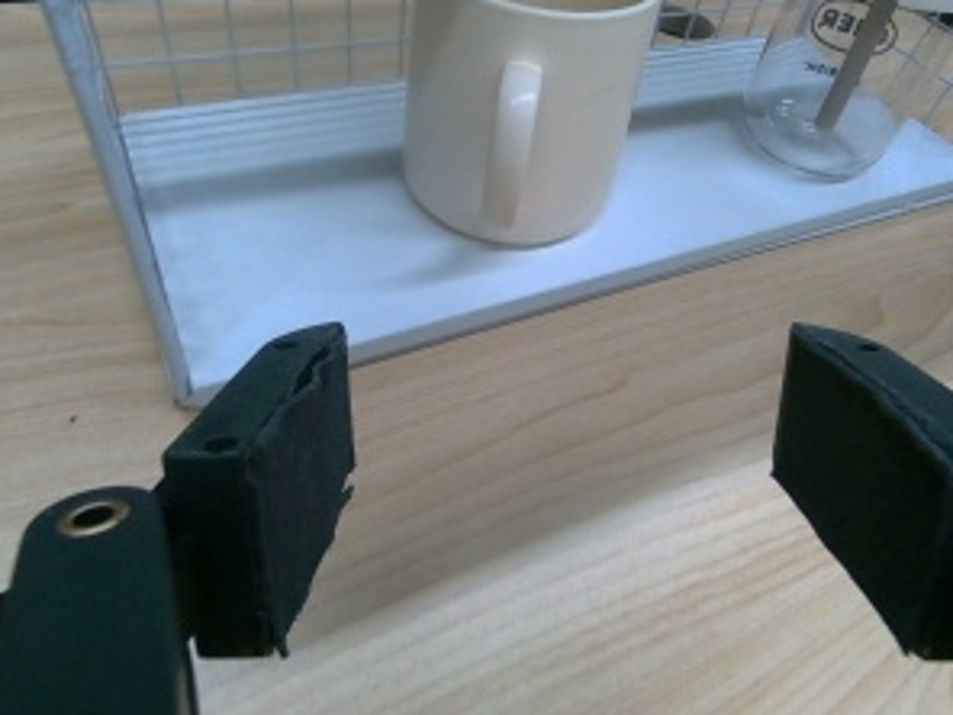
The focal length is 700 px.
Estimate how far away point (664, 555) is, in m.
0.210
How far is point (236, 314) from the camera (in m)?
0.229
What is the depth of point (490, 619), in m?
0.190
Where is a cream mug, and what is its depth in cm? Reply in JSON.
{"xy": [536, 14], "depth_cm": 19.7}
